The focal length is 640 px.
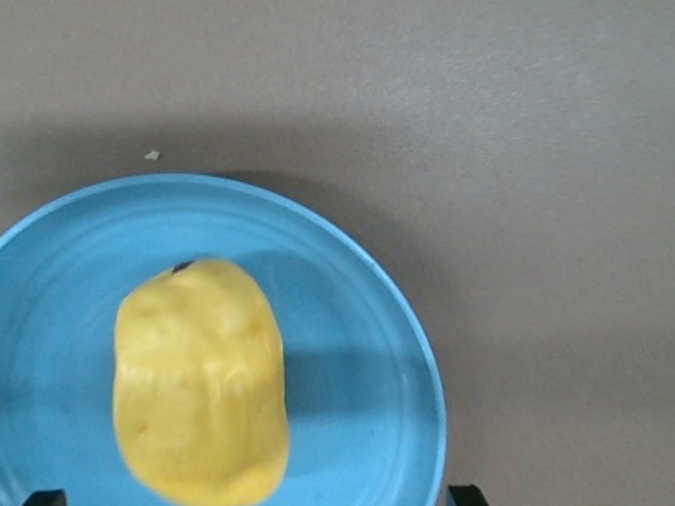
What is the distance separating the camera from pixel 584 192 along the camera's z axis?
0.244 metres

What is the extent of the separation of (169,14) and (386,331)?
0.465ft

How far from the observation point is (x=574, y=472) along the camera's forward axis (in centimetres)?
26.4

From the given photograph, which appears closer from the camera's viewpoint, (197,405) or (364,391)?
(197,405)

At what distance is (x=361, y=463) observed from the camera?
25.5cm

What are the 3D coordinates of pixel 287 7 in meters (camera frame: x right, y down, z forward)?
(-0.018, -0.089, 0.232)

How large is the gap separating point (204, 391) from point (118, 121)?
0.356 feet

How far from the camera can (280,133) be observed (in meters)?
0.240

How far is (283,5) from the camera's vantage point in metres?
0.232

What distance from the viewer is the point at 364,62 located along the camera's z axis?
0.235 metres

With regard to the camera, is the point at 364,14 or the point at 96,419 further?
the point at 96,419

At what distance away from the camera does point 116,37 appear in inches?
9.19

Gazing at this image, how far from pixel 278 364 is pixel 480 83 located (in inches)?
4.92

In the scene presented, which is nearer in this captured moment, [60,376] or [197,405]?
[197,405]

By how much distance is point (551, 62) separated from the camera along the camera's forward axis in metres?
0.236

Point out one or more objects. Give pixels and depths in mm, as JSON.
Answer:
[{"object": "blue plate", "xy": [361, 414], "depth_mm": 252}]

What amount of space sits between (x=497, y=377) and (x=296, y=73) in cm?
14.1

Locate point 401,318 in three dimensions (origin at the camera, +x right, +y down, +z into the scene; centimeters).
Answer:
(2.3, 2.4, 23.3)
